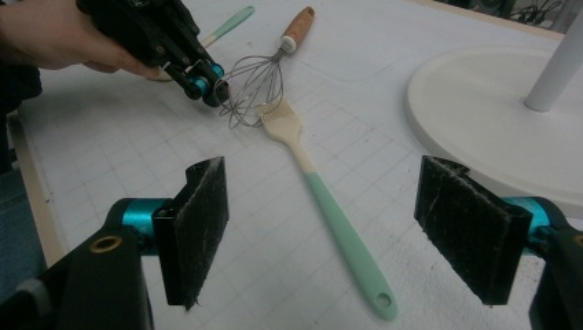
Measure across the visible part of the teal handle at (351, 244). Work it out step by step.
True size ≈ 1.4 cm
Edge pixels: (342, 250), (361, 240)
Apparent size = √((361 - 342)² + (250 - 240)²) = 21 px
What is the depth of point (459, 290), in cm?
16.5
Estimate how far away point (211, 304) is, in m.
0.170
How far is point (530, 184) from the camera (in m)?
0.195
